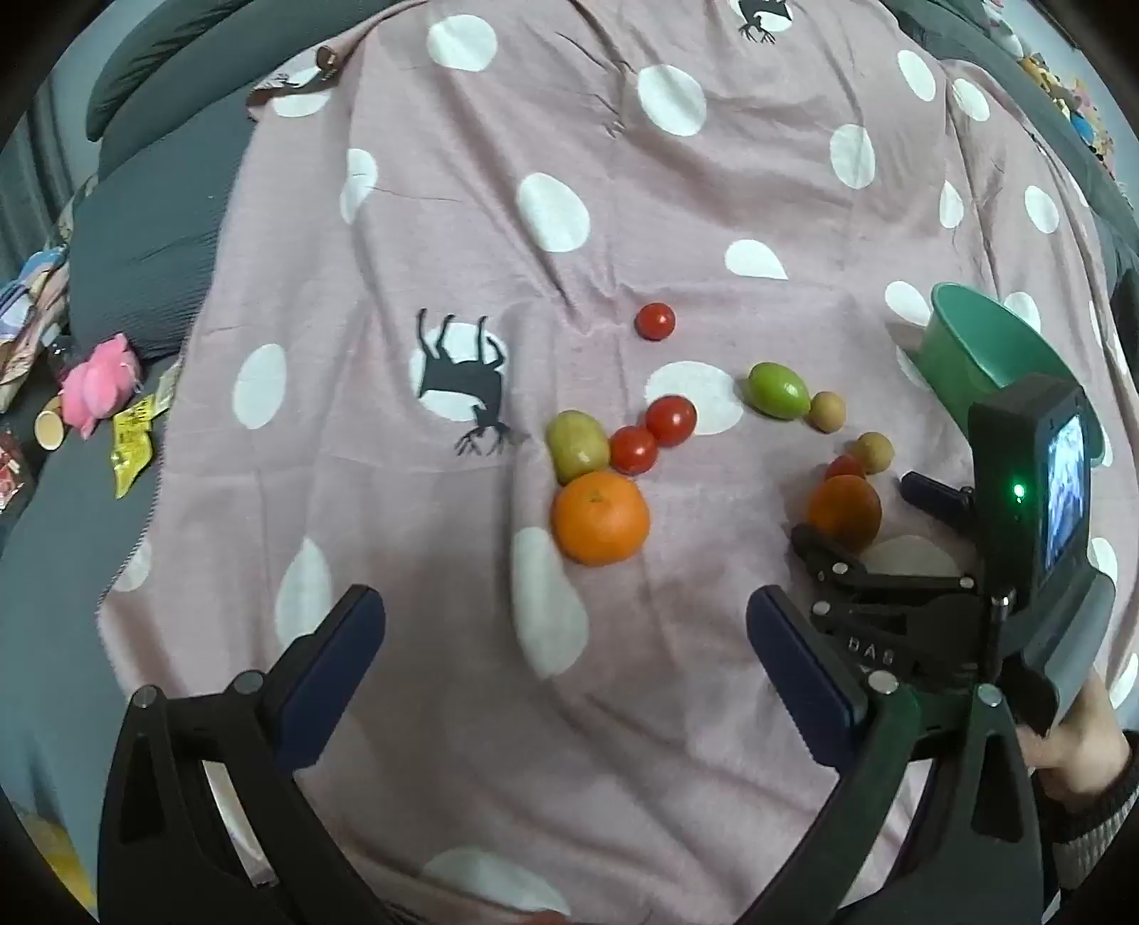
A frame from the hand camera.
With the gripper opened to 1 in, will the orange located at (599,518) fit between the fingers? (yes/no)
no

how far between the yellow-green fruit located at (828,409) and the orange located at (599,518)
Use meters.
Just about 0.174 m.

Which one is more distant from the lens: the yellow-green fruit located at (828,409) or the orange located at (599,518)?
Farther: the yellow-green fruit

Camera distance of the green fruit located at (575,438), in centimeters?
It's about 22.9 cm away.

